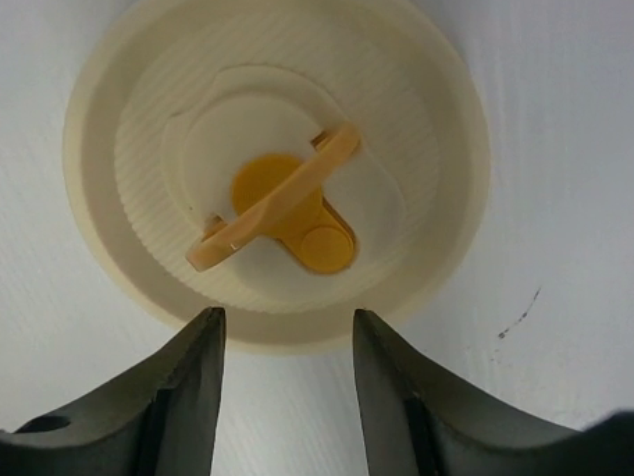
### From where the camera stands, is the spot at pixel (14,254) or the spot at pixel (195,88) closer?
spot at pixel (195,88)

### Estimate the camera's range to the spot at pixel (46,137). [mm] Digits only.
157

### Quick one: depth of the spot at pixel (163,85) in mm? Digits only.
143

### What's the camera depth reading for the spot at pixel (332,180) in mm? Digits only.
152

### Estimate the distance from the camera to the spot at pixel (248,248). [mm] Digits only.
164

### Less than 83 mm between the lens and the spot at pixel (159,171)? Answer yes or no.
No.

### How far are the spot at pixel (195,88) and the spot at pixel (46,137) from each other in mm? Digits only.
50

